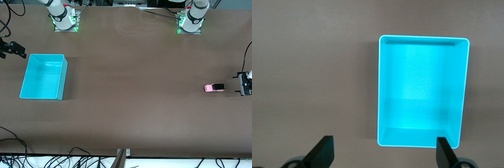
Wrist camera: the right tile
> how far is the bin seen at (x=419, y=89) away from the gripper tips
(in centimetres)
42.2 cm
